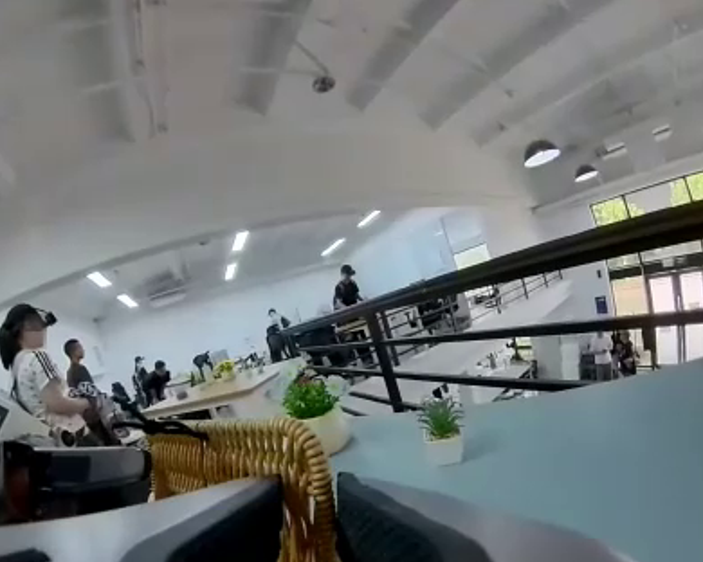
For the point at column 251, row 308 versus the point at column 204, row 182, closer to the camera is the point at column 204, row 182.
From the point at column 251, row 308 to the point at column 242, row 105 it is 3.64 m.
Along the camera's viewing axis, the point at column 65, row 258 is 1.67 m out.
